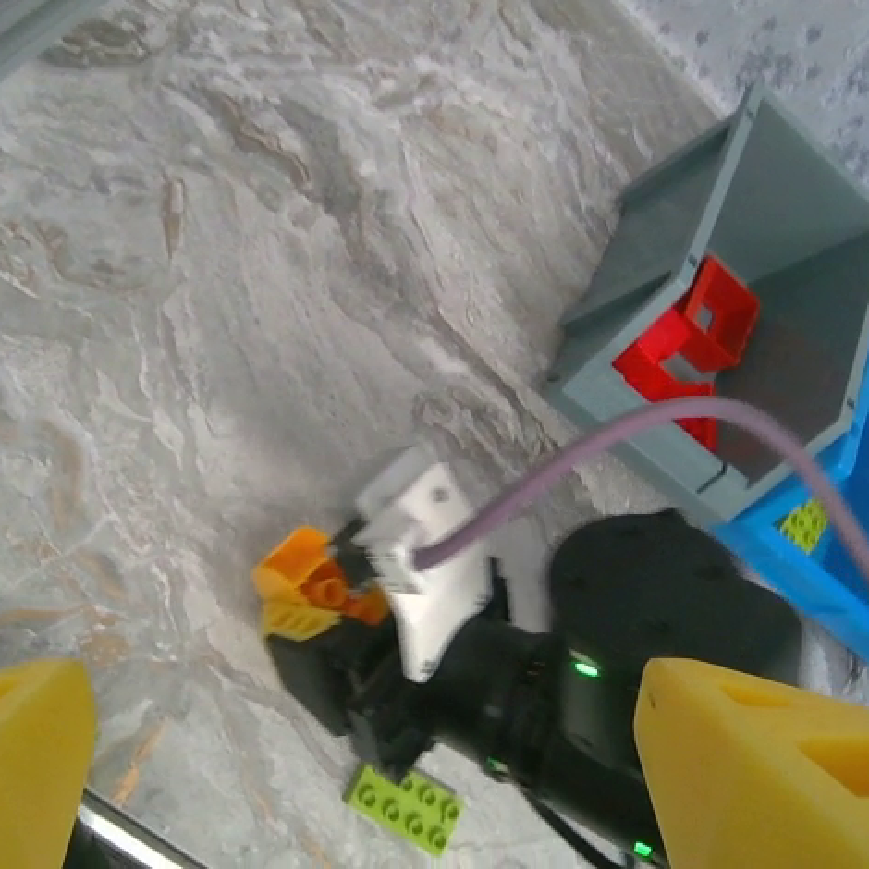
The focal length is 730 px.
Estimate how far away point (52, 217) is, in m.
0.390
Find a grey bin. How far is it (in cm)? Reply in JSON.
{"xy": [755, 195], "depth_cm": 53.6}
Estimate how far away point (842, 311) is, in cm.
48.8
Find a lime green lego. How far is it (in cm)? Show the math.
Location: (416, 808)
Edges: (391, 829), (421, 776)
Size in pixels = sqrt((421 - 391)**2 + (829 - 776)**2) = 61 px
Actual size ~ 3.1 cm
Distance = focal length * actual size / size in pixels = 730 * 3.1 / 61 = 37.1 cm
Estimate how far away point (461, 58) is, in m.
0.536
